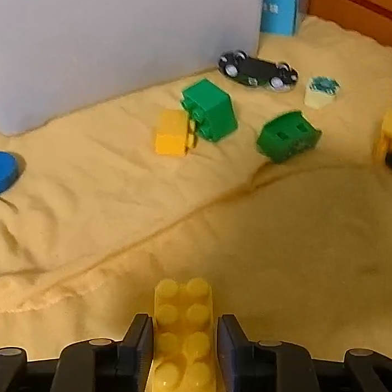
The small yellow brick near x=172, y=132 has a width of 2.5 cm.
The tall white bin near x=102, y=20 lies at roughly 25.6 cm from the camera.
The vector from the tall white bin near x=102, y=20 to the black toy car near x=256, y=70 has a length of 12.7 cm.
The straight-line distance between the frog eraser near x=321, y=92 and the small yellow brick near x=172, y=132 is 12.1 cm.
